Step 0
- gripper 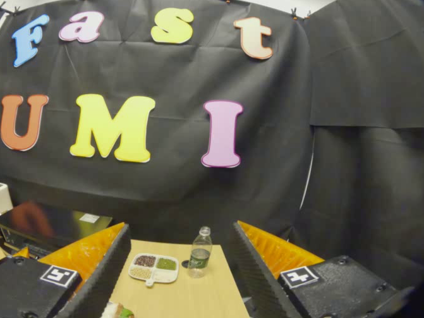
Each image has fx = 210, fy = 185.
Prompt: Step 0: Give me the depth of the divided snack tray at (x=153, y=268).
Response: 55 centimetres

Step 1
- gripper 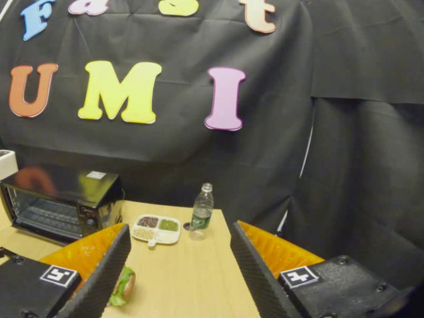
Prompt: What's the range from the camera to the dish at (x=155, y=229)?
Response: 61 centimetres

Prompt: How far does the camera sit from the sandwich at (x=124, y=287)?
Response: 29 centimetres

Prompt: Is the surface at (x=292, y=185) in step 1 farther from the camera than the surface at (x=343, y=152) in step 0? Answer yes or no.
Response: yes

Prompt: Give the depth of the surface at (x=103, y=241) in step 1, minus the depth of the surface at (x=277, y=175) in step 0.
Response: -77 centimetres

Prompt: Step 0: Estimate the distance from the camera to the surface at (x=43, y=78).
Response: 60 centimetres

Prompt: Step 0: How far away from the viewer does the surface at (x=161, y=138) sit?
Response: 77 centimetres

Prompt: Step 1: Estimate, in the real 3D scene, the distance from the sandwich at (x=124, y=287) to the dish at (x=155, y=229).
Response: 32 centimetres

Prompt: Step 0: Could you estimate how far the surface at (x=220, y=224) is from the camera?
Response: 87 centimetres

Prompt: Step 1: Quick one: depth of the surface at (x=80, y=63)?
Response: 65 centimetres

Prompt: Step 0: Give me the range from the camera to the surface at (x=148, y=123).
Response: 76 centimetres

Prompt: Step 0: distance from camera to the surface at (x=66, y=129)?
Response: 67 centimetres

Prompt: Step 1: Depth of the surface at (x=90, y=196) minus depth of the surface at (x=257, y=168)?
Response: -48 centimetres

